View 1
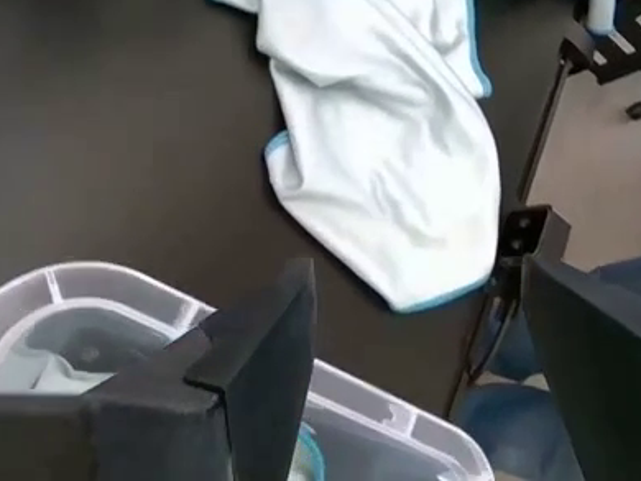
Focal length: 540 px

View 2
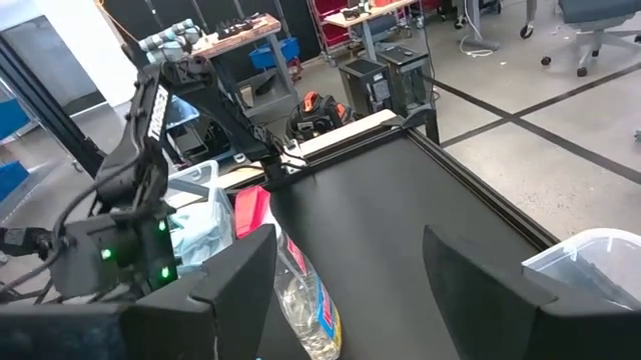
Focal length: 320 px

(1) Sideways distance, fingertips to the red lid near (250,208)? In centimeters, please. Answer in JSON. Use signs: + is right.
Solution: {"right_cm": -8.1}
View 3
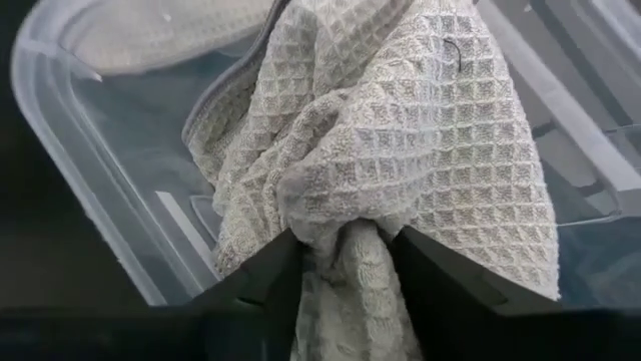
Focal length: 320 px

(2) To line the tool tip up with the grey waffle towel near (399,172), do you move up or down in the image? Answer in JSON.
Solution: {"estimate": "up"}
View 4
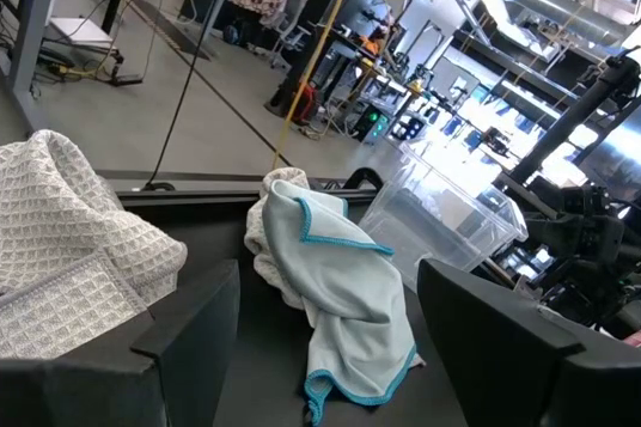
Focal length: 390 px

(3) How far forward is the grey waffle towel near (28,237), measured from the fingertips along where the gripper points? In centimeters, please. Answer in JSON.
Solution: {"estimate_cm": 10.5}
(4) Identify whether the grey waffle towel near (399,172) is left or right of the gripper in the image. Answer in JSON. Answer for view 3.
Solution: {"estimate": "right"}
